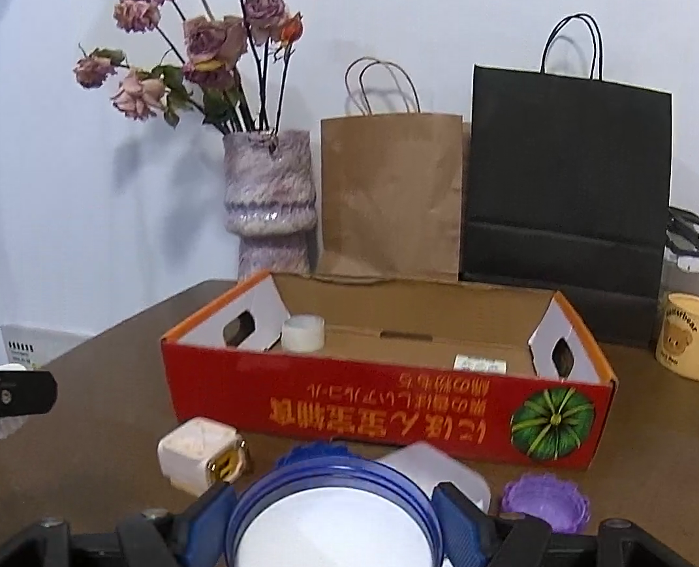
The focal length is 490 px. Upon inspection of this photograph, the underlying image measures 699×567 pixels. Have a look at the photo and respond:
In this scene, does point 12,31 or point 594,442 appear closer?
point 594,442

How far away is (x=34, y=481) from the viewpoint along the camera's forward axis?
27.9 cm

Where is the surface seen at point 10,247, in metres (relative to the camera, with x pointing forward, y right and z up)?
(1.029, -0.861, 0.136)

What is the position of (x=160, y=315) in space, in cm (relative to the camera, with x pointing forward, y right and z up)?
(63.6, -26.0, -3.8)

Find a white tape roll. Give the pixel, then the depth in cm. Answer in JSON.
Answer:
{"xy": [303, 332], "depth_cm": 50.1}

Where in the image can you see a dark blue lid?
(314, 455)

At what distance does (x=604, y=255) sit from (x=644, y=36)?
352 mm

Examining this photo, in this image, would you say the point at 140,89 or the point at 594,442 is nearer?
the point at 594,442

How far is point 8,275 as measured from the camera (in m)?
1.059

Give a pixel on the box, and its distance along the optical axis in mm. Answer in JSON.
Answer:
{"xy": [386, 412], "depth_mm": 322}

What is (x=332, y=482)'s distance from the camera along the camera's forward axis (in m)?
0.140

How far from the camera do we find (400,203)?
0.652 m

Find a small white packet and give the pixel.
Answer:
(479, 362)

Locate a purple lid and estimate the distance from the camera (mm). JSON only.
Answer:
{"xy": [547, 502], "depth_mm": 243}

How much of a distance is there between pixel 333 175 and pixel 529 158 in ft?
0.926

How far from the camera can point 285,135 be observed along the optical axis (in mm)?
636

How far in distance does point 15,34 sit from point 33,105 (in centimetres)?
23.0

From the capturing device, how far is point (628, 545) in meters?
0.071

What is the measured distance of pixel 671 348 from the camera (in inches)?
18.58

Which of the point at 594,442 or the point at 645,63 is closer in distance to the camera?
the point at 594,442

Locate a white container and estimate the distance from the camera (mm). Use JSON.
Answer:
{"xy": [432, 468], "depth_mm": 249}

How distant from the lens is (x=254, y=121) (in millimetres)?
653
